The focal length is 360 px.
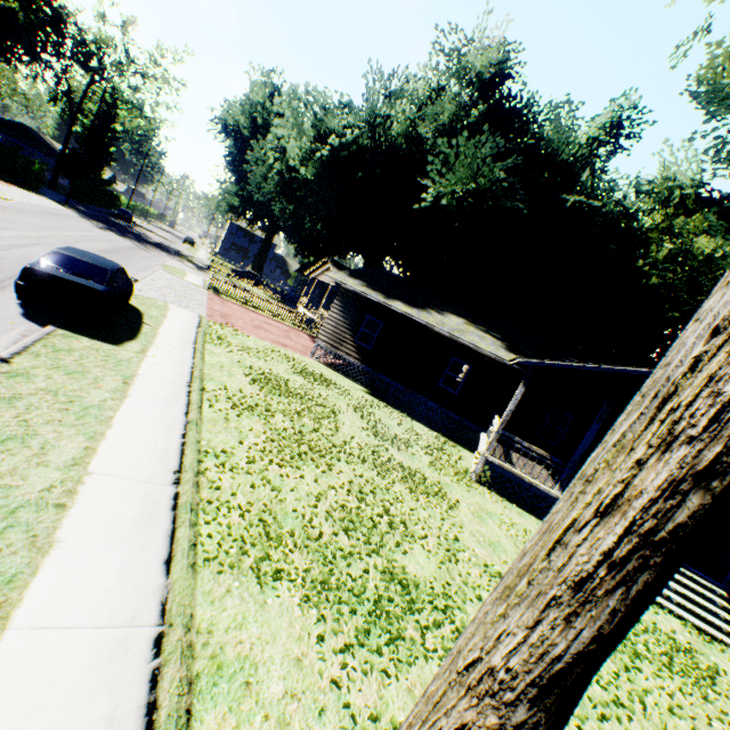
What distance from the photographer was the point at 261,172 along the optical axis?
3041 cm

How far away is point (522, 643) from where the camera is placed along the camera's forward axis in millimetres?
1745

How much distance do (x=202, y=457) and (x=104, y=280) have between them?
658 centimetres

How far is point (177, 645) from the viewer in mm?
3432

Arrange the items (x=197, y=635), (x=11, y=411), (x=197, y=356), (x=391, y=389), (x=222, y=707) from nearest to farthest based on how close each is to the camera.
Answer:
(x=222, y=707)
(x=197, y=635)
(x=11, y=411)
(x=197, y=356)
(x=391, y=389)

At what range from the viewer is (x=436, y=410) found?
18.4 meters

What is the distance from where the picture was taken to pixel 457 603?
6.00 metres

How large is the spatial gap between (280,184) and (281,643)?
28.1 m

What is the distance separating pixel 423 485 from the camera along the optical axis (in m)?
10.4

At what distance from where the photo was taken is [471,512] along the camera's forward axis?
10.1 metres

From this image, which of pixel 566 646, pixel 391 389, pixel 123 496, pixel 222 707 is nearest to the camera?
pixel 566 646

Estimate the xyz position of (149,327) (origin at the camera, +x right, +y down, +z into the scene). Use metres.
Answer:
(-7.03, -1.21, 11.94)

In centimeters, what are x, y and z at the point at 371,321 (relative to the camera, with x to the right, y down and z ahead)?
(45, -316, 2627)

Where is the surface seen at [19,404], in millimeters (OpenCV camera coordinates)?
(-5266, 601, 5570)

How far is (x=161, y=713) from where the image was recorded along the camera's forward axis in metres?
2.91

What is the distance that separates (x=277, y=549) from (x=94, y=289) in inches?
327

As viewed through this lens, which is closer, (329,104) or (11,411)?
(11,411)

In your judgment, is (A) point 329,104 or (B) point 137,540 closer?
(B) point 137,540

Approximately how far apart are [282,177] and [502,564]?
2780 cm

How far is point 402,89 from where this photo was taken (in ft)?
81.7

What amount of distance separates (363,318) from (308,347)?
5436mm

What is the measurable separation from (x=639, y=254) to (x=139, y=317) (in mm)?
33998

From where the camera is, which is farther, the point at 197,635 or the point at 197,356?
the point at 197,356
